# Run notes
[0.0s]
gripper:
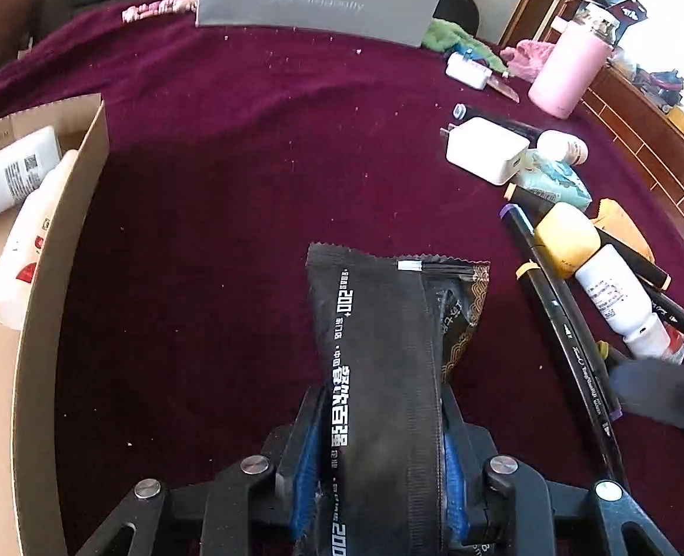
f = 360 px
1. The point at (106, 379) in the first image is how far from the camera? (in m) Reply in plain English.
0.111 m from the camera.
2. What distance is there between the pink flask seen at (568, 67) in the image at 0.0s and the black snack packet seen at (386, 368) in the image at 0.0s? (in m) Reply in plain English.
~0.468 m
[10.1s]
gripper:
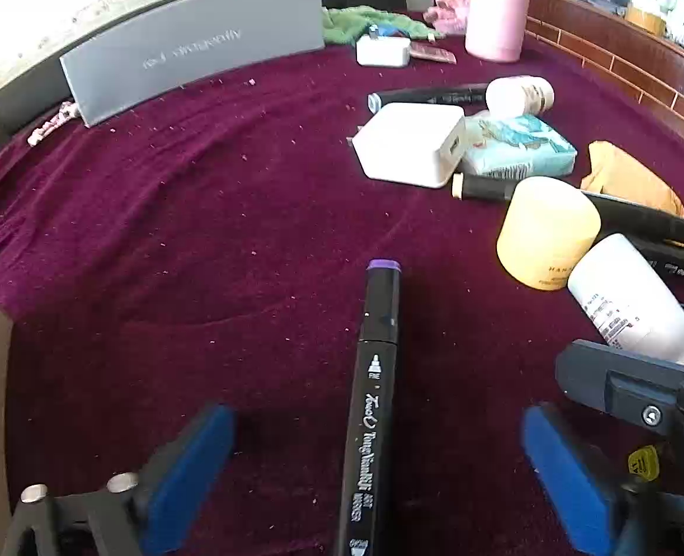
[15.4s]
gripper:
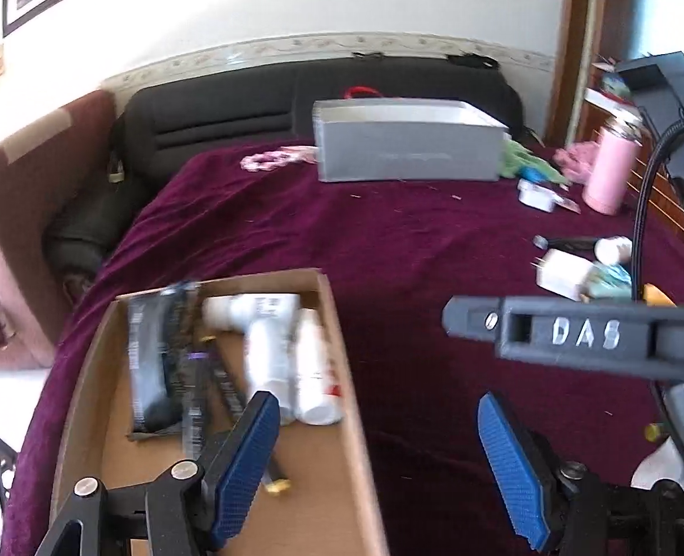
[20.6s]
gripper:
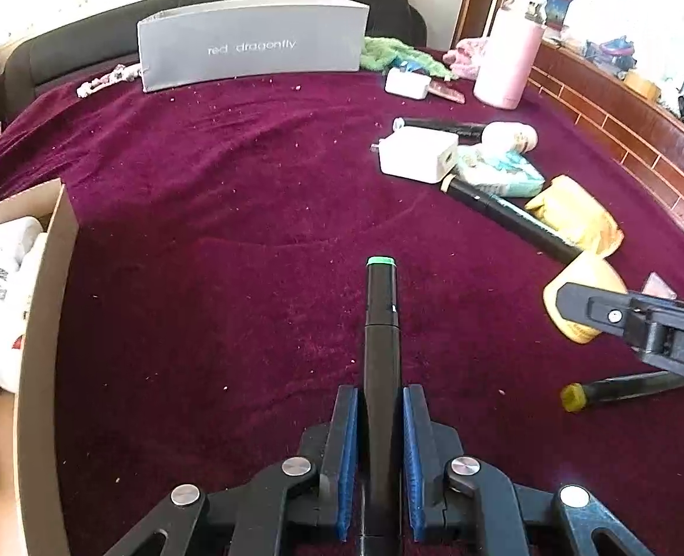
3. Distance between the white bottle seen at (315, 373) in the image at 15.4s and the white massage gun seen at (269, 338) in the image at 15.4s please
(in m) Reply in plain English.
~0.044 m
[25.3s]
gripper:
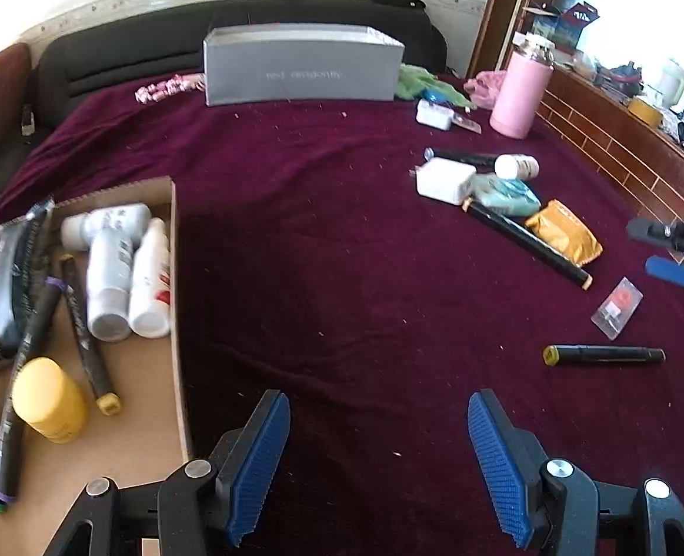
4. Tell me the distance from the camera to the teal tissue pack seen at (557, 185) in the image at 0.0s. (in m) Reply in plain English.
I'd say 0.233 m.
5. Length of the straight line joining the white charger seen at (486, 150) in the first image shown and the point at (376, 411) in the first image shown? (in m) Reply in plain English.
Around 0.199 m.
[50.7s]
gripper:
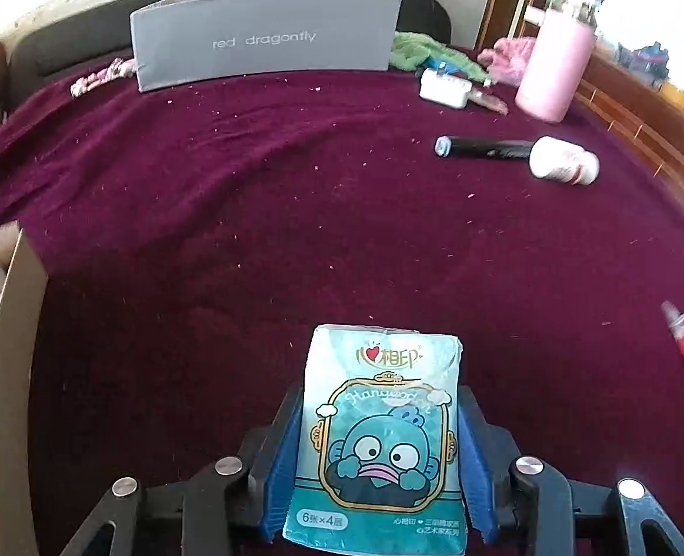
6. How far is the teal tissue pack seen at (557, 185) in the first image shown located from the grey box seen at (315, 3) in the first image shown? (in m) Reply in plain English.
They're about 0.328 m apart.
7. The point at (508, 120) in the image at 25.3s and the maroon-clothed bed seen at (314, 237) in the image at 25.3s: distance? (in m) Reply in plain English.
Straight line: 0.404 m.
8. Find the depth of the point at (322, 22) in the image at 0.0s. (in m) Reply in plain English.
About 0.349 m from the camera.
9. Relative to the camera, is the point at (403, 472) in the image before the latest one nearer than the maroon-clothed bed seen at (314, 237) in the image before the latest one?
yes
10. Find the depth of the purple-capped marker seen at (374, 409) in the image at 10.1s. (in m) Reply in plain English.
The purple-capped marker seen at (374, 409) in the image at 10.1s sits about 0.096 m away.
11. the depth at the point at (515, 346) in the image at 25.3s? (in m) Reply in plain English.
Somewhere near 0.229 m.
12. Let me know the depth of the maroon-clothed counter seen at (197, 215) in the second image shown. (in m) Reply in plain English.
0.179 m, roughly.
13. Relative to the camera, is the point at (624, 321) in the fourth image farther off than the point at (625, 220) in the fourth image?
no
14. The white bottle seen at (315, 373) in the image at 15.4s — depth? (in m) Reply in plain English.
0.231 m from the camera.
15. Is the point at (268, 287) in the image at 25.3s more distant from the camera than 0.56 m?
no
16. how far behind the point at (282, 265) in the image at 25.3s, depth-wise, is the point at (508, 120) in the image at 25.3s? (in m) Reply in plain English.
Around 0.224 m deeper.
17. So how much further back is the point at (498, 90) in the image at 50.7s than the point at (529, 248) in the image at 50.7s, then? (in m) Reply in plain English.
That's about 0.198 m.
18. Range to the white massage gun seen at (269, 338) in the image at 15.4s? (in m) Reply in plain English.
Approximately 0.250 m.
